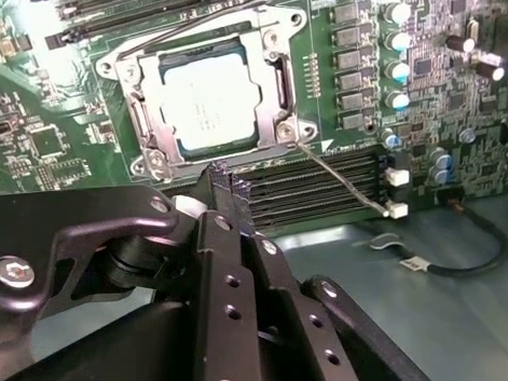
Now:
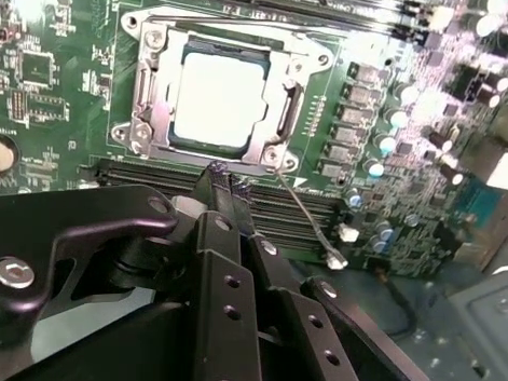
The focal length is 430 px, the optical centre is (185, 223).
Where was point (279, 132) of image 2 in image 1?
[283, 105]
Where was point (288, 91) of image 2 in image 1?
[274, 64]
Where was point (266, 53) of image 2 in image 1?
[237, 39]
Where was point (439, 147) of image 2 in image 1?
[461, 49]
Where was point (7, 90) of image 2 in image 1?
[31, 169]
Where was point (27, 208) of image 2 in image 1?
on the gripper
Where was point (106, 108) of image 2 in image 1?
[117, 150]
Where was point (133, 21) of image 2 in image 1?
[107, 65]
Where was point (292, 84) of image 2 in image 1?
[276, 56]
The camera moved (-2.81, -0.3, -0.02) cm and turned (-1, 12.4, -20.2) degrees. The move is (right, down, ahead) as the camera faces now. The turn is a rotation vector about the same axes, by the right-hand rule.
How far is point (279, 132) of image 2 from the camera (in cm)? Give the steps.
Same point in image 1: (283, 105)
Lens distortion: small
With the camera's turn undone = (283, 105) rotated by (1, -12.4, 20.2) degrees = (225, 125)
Disparity in x = 225 − 279 = -54 px
Pixels from centre = 225 − 185 = 40 px
Depth = (focal length × move right − pixels from centre × move ahead) / disparity = (430 × (-2.81) − 40 × (-0.02)) / (-54) = (-1208.3 − (-0.8)) / (-54) = -1207.5 / (-54) = 22.4 cm
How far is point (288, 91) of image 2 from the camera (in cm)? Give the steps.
Same point in image 1: (274, 64)
Lens distortion: small
With the camera's turn undone = (274, 64) rotated by (1, -12.4, 20.2) degrees = (231, 85)
Disparity in x = 231 − 288 = -57 px
Pixels from centre = 231 − 185 = 46 px
Depth = (focal length × move right − pixels from centre × move ahead) / disparity = (430 × (-2.81) − 46 × (-0.02)) / (-57) = (-1208.3 − (-0.92)) / (-57) = -1207.38 / (-57) = 21.2 cm
